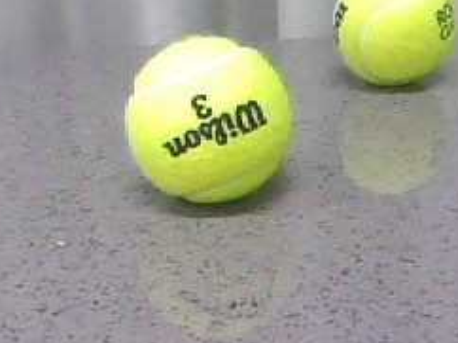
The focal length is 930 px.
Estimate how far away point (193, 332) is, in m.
0.29
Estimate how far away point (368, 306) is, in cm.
30.4
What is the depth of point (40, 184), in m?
0.41
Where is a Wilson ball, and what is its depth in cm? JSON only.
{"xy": [209, 107], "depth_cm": 35.3}
